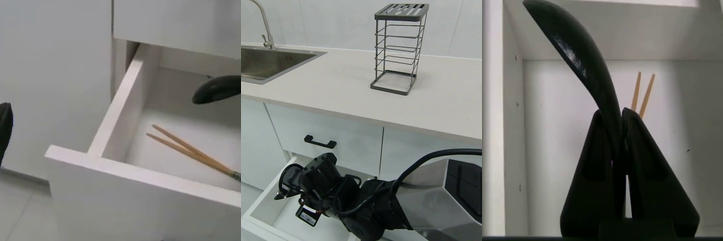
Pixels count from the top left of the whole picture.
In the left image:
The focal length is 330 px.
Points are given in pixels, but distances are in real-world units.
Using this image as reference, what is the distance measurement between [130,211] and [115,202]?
0.81 inches

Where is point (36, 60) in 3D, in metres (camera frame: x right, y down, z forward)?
(-0.145, -0.103, 0.572)

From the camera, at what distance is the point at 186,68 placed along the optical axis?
2.330 feet

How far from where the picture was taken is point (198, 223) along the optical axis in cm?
34.4

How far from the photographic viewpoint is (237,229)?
1.083 ft

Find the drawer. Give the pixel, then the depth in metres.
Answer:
(167, 194), 0.327 metres

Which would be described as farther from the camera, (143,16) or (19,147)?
(19,147)

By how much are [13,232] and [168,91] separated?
511mm

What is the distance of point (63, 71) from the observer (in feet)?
1.870

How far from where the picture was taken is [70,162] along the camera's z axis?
0.338 metres

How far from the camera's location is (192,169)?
1.805 ft

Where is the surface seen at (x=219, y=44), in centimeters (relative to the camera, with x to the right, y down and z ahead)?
(13.8, -10.5, 46.6)

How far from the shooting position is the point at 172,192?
322 mm

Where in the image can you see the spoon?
(227,90)

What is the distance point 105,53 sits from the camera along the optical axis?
525 millimetres

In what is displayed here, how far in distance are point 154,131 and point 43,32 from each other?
0.834 ft

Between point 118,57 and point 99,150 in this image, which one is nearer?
point 99,150

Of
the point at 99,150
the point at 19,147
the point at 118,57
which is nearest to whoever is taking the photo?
the point at 99,150

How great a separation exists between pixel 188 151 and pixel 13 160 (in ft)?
1.404
